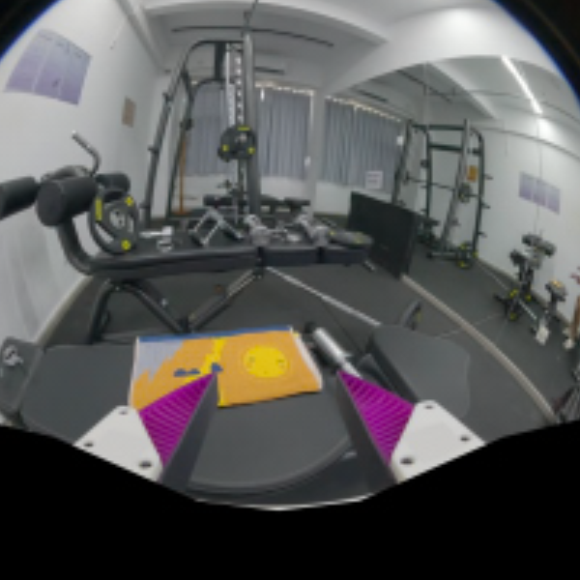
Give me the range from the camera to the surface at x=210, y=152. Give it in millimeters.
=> 3884 mm.
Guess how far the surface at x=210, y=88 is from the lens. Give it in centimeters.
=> 325.9 cm.
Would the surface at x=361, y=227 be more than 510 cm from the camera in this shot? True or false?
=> False.
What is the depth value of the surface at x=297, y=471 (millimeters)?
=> 305 mm.
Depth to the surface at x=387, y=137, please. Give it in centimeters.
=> 463.9 cm.
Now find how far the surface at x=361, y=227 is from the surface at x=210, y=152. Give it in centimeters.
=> 296.7 cm.
